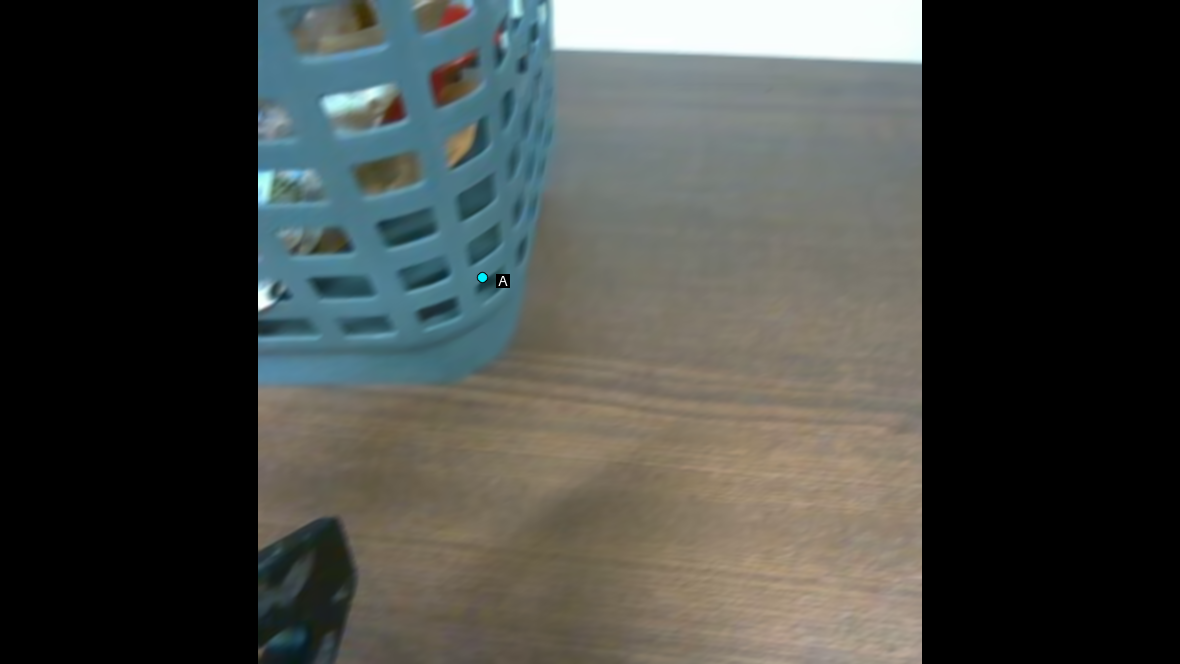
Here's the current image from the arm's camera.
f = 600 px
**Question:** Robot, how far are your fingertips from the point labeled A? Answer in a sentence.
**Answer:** From the fingertips, the distance to the point labeled A comes to 187 millimeters.

